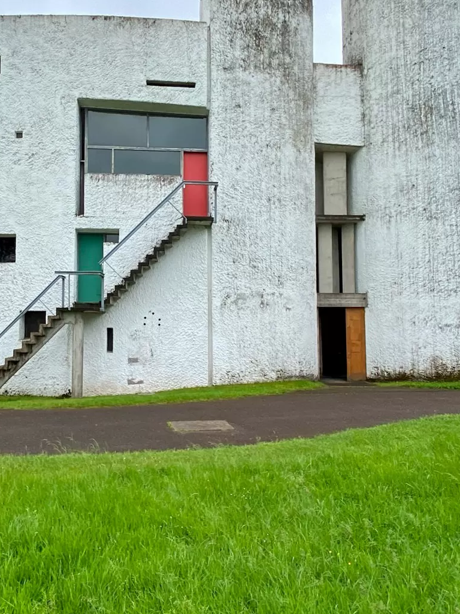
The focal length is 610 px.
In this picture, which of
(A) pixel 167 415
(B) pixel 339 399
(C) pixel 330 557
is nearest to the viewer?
(C) pixel 330 557

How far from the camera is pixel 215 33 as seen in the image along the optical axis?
15625 mm

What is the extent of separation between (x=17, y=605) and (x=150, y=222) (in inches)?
536

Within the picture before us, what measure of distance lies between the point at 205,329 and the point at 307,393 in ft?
9.61

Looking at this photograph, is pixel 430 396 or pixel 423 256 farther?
pixel 423 256

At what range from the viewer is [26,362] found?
14.6m

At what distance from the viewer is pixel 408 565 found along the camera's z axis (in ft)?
10.7

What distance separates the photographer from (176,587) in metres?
2.99

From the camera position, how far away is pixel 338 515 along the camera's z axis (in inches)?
163

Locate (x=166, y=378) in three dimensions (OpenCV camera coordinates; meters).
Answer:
(-1.64, 1.74, 15.81)

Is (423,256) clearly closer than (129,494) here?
No

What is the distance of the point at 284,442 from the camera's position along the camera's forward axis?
8309 mm

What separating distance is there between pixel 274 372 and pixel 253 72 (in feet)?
26.3

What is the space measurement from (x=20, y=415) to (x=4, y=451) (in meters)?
3.75

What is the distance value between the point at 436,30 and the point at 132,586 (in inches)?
721

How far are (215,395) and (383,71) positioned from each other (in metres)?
10.9

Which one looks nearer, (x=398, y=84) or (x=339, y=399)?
(x=339, y=399)

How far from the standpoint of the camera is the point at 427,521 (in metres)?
3.95

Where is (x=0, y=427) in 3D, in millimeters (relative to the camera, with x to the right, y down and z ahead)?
(-3901, 2006, 10419)

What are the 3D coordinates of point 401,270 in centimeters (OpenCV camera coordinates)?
(489, -115, 1837)

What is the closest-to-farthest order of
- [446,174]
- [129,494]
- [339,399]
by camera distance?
1. [129,494]
2. [339,399]
3. [446,174]

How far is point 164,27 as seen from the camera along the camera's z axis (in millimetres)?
15418

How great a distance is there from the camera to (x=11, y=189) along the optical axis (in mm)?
15071
